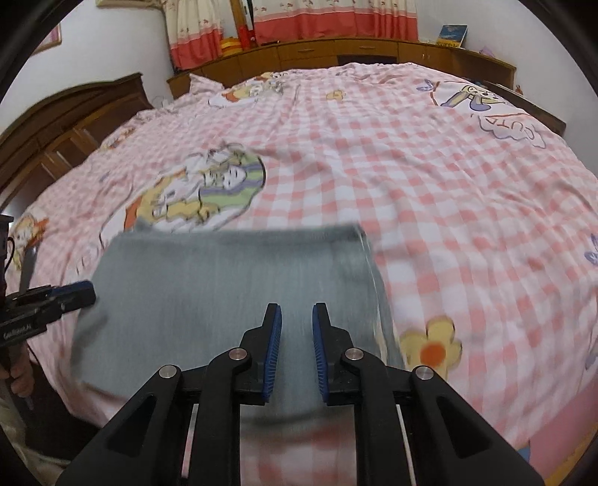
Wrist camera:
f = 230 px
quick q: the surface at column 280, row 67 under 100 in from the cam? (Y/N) Y
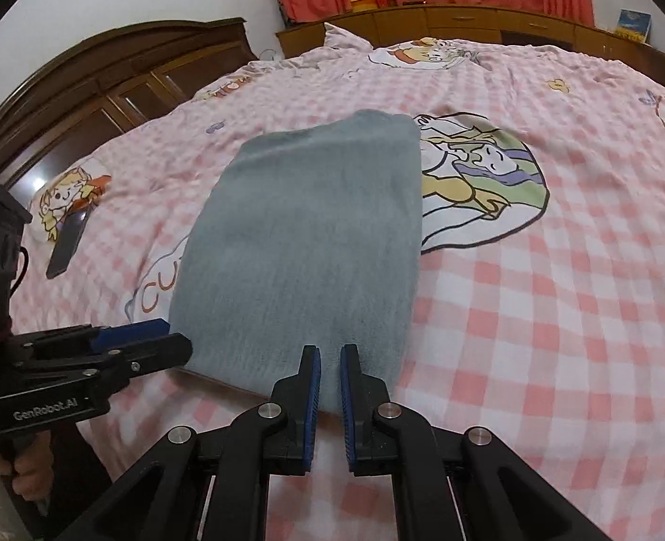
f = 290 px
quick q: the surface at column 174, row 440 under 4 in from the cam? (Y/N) Y
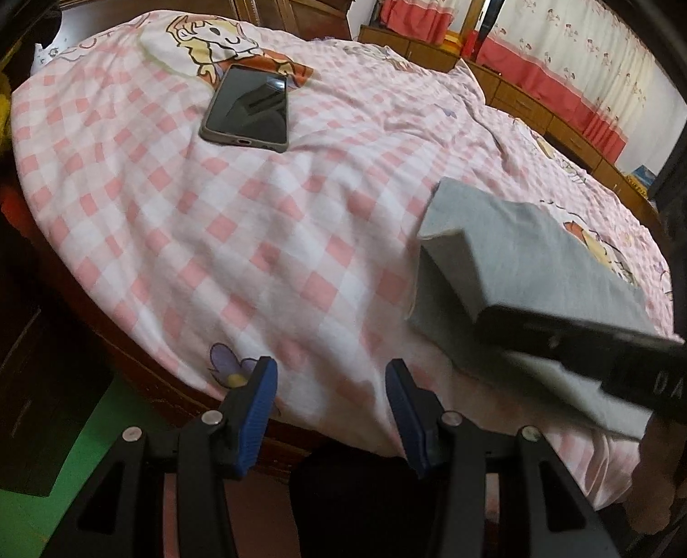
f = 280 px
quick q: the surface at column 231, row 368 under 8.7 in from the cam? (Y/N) Y
